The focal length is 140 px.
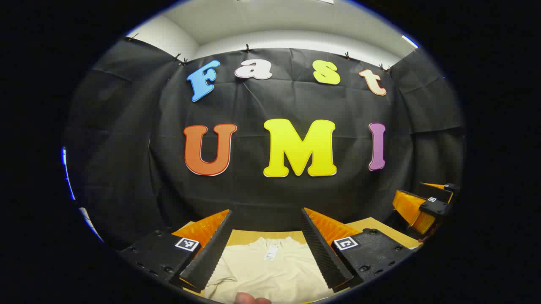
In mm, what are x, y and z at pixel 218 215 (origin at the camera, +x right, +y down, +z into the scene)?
(-54, 73, 121)

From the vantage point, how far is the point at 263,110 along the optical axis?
0.634m

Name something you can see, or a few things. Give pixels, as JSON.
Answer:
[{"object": "wooden table", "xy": [383, 230]}]

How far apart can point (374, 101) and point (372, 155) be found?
0.400m

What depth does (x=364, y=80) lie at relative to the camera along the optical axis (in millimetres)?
617

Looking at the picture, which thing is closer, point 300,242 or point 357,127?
point 300,242

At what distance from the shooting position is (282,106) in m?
0.632

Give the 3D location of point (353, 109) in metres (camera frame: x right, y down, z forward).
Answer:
(0.464, -0.283, 0.611)

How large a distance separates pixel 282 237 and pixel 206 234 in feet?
1.911

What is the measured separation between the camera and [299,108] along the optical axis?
62.9cm

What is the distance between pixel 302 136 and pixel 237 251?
2.103 feet

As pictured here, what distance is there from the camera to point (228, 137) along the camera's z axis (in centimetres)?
64.3

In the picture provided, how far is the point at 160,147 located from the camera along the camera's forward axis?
594 millimetres

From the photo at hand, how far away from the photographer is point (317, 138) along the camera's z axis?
1.995 ft

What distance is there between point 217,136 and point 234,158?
0.531ft

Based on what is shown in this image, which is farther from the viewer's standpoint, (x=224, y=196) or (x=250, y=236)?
(x=224, y=196)

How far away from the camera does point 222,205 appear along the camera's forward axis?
61.3cm
